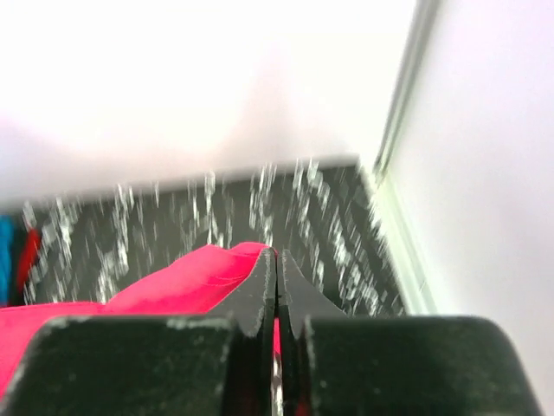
Prompt: In terms of distance to the camera, which is greater: the spot at pixel (340, 80) or the spot at pixel (480, 356)?
Response: the spot at pixel (340, 80)

Prompt: Compute the depth of the spot at pixel (480, 81) in camera coordinates.
Response: 447 millimetres

Prompt: I want the one farther from the camera, the spot at pixel (364, 63) or the spot at pixel (209, 164).
Response: the spot at pixel (209, 164)

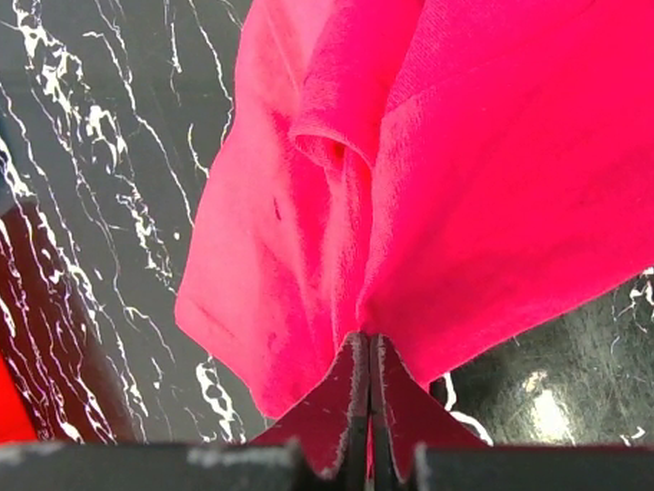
Prompt: In terms of distance to the camera, which is greater: the spot at pixel (458, 27) or the spot at pixel (3, 99)?
Response: the spot at pixel (3, 99)

Prompt: Compute the depth of the spot at pixel (653, 378) in camera coordinates.
Response: 221 millimetres

Prompt: I want the one farther from the camera, the spot at pixel (419, 147) or the spot at pixel (39, 286).
Response: the spot at pixel (39, 286)

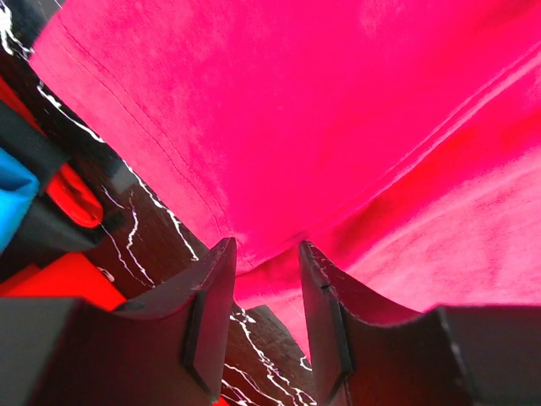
Prompt: Compute the depth of the spot at pixel (327, 150) in camera coordinates.
Response: 141 millimetres

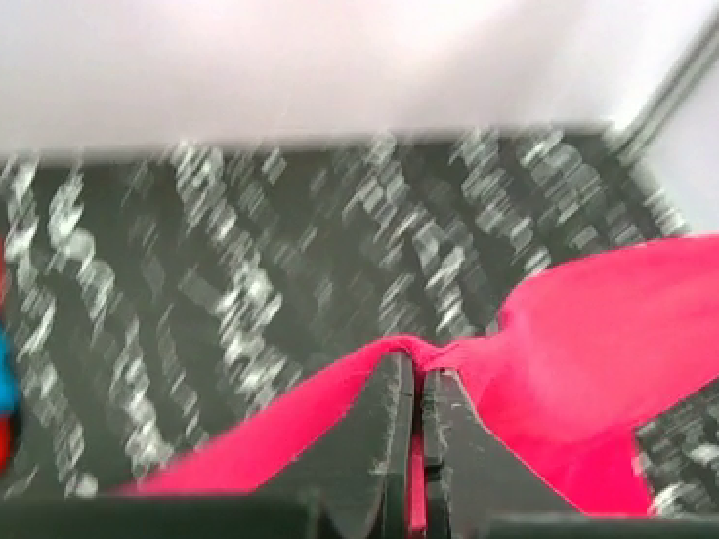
Prompt: Compute the depth of the spot at pixel (157, 241) in camera coordinates.
Response: 737 millimetres

